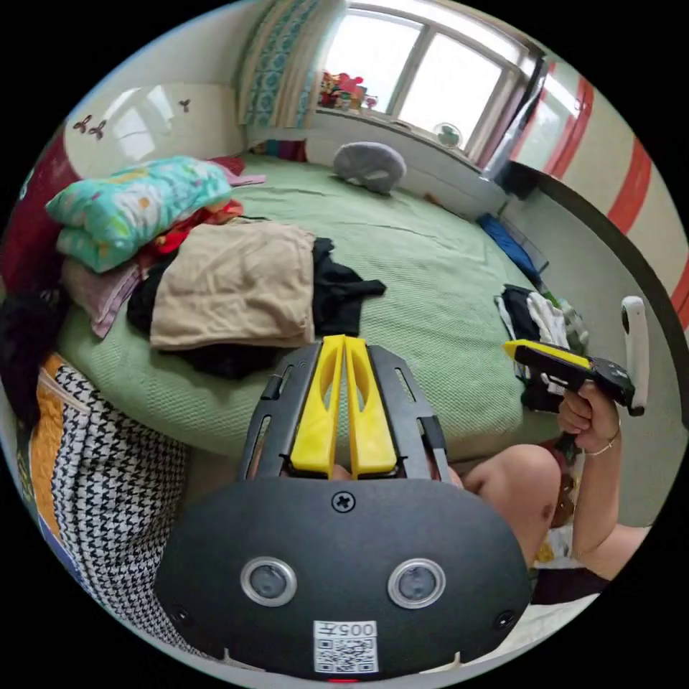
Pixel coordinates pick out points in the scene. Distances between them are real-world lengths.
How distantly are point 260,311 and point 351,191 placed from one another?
0.97m

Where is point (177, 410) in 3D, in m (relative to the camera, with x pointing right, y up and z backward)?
(-0.263, -0.095, -0.236)

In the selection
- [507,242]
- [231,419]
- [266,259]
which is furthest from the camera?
[507,242]

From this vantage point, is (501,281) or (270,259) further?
(501,281)

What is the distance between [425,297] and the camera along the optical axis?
48.2 cm

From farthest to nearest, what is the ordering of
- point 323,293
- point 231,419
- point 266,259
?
point 323,293
point 266,259
point 231,419

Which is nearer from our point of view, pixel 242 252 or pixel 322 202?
pixel 242 252

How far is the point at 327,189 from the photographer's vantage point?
0.79 metres

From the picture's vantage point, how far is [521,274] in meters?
0.95

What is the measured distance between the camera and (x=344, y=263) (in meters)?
0.46

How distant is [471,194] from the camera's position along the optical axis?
3.868ft

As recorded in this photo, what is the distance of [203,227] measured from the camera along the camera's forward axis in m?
0.33

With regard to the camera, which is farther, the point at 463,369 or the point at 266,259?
the point at 463,369

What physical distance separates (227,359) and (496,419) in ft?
1.72

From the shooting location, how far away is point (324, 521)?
0.138 feet

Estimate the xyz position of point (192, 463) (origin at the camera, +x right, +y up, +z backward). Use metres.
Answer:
(-0.543, -0.402, -0.509)

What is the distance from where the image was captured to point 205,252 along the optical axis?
295 mm

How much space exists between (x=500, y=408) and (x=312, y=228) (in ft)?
2.24

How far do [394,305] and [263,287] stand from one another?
0.27 m

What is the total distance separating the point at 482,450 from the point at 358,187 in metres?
1.31

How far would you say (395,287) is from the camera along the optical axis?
466mm

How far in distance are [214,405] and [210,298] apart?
16.8 cm

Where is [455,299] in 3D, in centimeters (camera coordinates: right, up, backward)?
(30.5, 14.0, -51.6)
